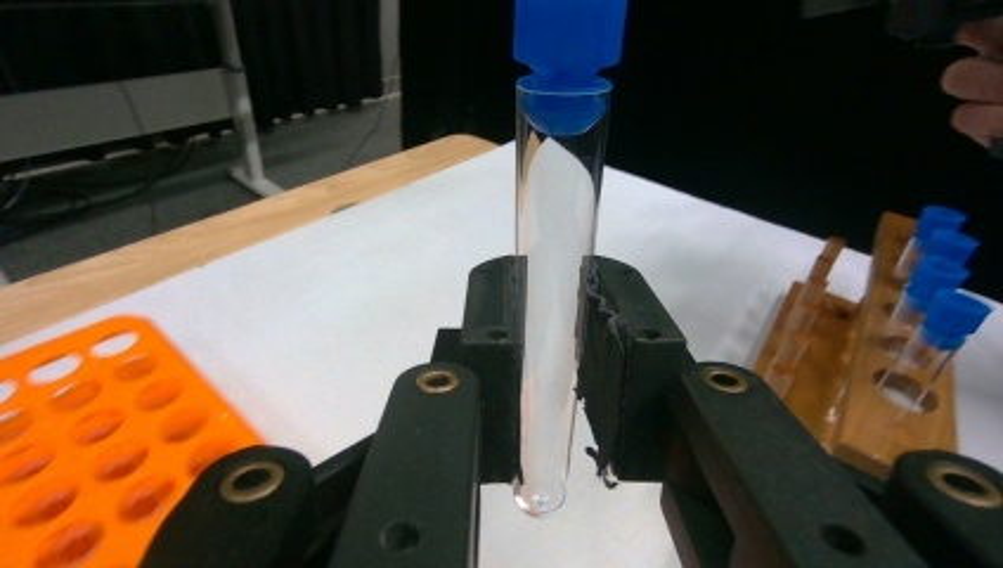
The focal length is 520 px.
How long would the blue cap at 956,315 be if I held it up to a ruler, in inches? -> about 0.9 inches
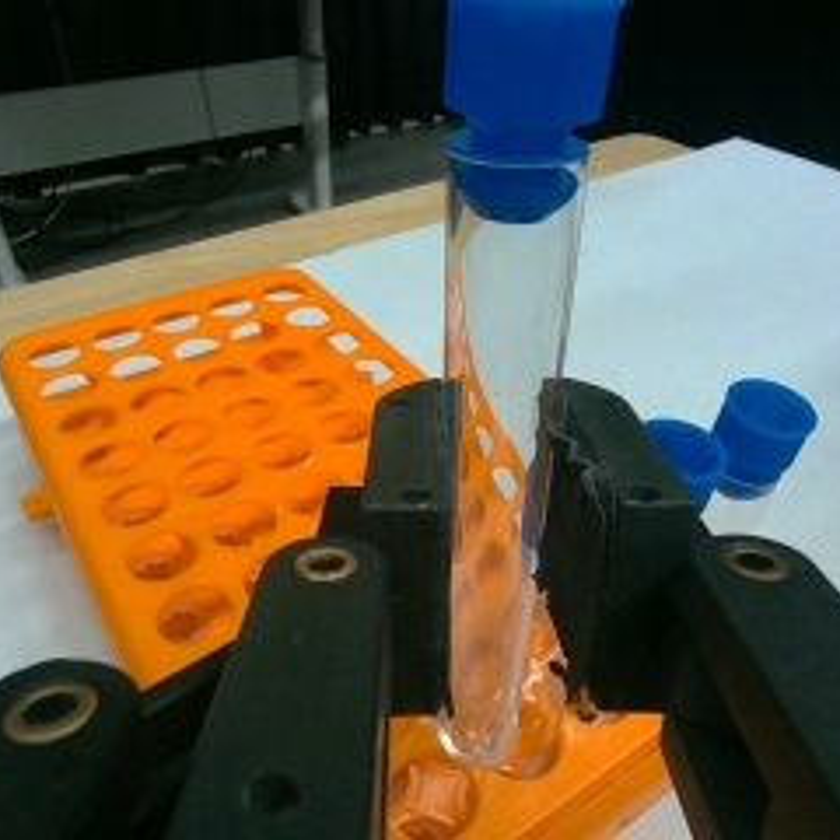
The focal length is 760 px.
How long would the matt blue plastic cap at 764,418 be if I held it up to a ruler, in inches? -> about 0.8 inches
